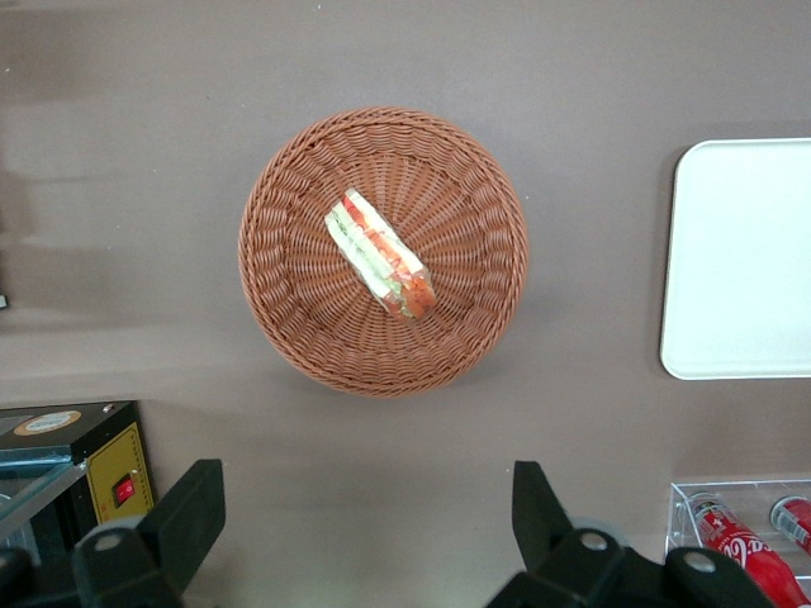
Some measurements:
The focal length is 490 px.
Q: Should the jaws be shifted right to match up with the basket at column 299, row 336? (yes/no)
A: no
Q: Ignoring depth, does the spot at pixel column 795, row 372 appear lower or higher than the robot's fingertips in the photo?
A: higher
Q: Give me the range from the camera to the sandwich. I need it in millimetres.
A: 445
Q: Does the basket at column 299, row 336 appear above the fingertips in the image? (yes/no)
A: yes
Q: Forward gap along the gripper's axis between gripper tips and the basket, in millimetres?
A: 370
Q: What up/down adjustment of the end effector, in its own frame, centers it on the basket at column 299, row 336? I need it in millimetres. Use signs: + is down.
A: 37
